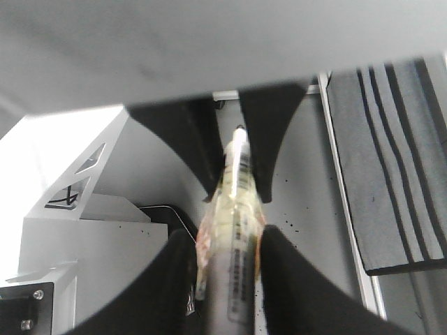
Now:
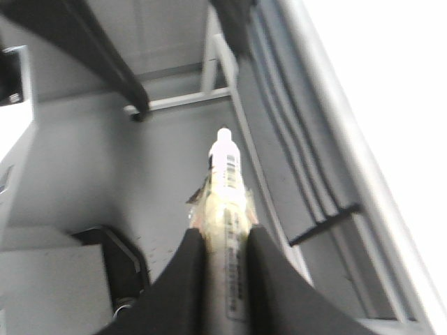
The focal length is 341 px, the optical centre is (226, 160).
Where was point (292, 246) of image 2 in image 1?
[371, 275]
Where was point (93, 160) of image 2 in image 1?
hidden
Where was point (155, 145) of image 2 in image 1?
[231, 135]
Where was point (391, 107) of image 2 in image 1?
out of view
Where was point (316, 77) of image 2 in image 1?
out of view
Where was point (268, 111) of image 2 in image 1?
[369, 121]
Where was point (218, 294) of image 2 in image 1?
moved
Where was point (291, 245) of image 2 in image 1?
[369, 274]
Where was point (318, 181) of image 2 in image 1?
[423, 214]
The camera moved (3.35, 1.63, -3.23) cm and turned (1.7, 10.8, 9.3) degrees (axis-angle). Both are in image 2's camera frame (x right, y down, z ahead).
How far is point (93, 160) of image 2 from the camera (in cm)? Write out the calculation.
Match in image 1: hidden, so can't triangulate
Estimated depth ≈ 120.2 cm
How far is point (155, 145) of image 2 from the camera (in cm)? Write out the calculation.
Match in image 1: (231, 135)
Lens distortion: small
Without the rotation = (231, 135) rotated by (-1.7, -10.8, -9.3) degrees = (163, 150)
Parallax in x = 163 - 155 = 8 px, too small to triangulate
Estimated depth ≈ 123.8 cm
